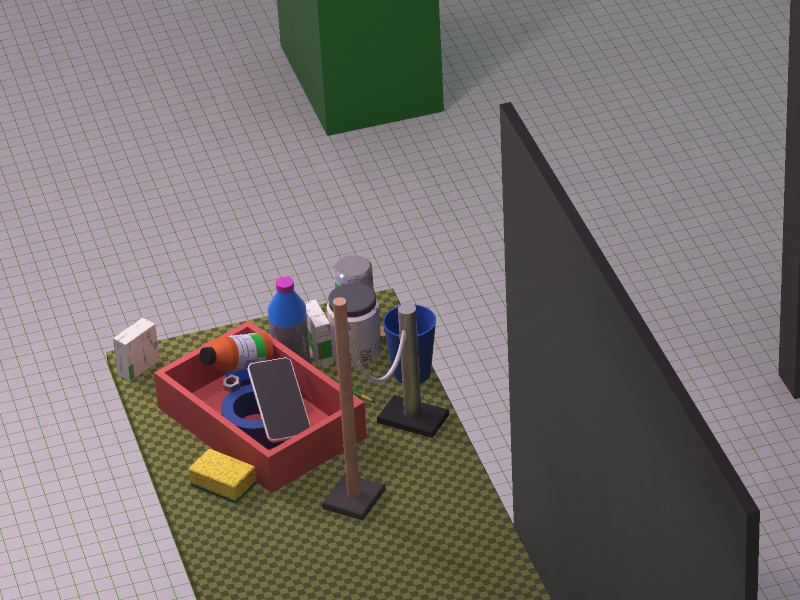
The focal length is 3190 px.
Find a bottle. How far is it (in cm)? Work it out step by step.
Pixel: (237, 351)
Opposite edges: (199, 357), (272, 348)
Size in pixels = √((272 − 199)² + (357 − 348)²) = 74 px
True size ≈ 12.8 cm
Depth = focal length × true size / size in pixels = 3190 × 12.8 / 74 = 551.8 cm
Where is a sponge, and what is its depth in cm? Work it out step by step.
Pixel: (222, 476)
Opposite edges: (193, 464), (251, 487)
Size in pixels = √((251 − 193)² + (487 − 464)²) = 62 px
True size ≈ 10.1 cm
Depth = focal length × true size / size in pixels = 3190 × 10.1 / 62 = 519.7 cm
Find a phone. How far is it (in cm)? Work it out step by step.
Pixel: (278, 399)
Opposite edges: (258, 404), (300, 392)
Size in pixels = √((300 − 258)² + (404 − 392)²) = 44 px
True size ≈ 7.3 cm
Depth = focal length × true size / size in pixels = 3190 × 7.3 / 44 = 529.2 cm
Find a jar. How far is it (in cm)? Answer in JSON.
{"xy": [358, 320], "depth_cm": 529.8}
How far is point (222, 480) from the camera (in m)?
5.087
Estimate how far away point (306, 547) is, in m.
5.006
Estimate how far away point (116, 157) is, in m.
7.103
